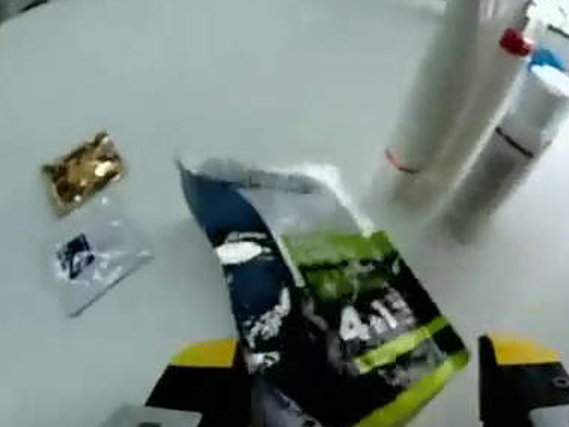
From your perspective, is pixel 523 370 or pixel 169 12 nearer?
pixel 523 370

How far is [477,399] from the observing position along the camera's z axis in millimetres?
121

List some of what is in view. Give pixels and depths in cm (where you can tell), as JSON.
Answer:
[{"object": "clear red-collared pump bottle", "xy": [512, 121]}, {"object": "small gold foil sachet", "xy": [80, 169], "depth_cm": 19.9}, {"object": "tall white squeeze tube", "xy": [449, 66], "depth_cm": 12.6}, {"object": "round white table", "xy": [219, 59], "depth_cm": 31.9}]

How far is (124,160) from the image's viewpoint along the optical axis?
20.8 centimetres

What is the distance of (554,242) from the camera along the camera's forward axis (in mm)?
197

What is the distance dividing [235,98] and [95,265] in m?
0.18

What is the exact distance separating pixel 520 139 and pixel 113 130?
0.921 feet

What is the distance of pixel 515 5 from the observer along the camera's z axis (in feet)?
0.36

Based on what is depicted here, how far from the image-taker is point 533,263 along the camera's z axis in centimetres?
18.1

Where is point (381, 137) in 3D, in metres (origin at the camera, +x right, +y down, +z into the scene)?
(0.081, -0.064, 0.255)

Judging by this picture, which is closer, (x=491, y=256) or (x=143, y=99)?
(x=491, y=256)

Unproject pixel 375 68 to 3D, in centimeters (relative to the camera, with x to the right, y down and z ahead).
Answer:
(10.7, -18.1, 35.4)

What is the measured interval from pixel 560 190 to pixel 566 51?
0.64 metres

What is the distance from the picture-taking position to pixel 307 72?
12.47 inches

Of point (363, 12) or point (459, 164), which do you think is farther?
point (363, 12)

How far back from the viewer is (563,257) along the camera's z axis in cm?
18.6

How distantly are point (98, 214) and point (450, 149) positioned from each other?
227 mm

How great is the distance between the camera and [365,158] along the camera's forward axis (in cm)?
23.4
